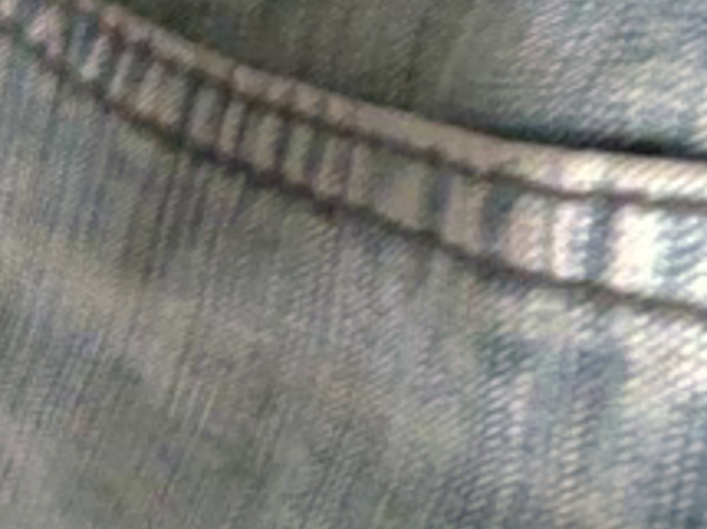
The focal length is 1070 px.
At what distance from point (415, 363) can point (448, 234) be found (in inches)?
0.43

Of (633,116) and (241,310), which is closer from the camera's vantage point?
(633,116)

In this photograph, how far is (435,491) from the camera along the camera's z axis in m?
0.087

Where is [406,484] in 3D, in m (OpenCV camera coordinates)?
(0.004, 0.018, 0.089)

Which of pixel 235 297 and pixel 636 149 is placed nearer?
pixel 636 149

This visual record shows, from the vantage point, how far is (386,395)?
0.090 metres

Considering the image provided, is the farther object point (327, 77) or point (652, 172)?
point (327, 77)

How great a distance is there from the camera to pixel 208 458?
0.331 feet

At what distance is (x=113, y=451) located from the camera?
107 millimetres

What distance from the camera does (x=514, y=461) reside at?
0.082 meters

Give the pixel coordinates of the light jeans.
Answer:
[241,254]

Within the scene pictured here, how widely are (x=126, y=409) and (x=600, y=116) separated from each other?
56 mm

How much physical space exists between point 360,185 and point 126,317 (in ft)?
0.098

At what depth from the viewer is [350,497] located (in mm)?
92

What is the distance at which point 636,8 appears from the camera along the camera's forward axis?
0.078 metres

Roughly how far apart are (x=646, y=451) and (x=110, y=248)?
0.057m

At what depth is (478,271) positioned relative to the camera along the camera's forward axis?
0.083 metres

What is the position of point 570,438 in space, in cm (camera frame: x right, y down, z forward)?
(1.6, 1.2, 7.9)
